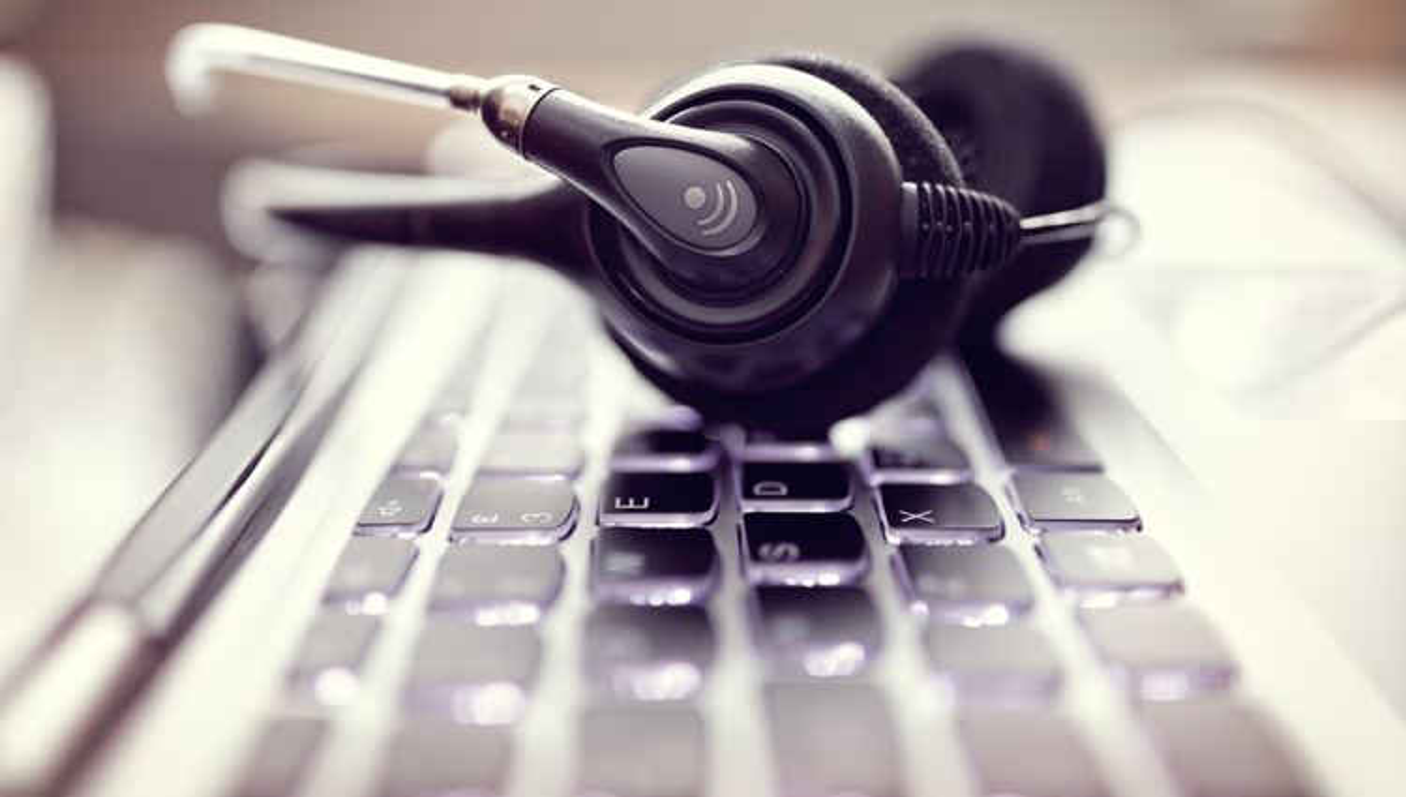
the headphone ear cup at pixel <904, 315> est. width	51 millimetres.
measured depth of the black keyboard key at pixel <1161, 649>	145 millimetres.
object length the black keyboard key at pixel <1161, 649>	20 millimetres.
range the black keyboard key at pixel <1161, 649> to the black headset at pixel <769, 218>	74 millimetres.
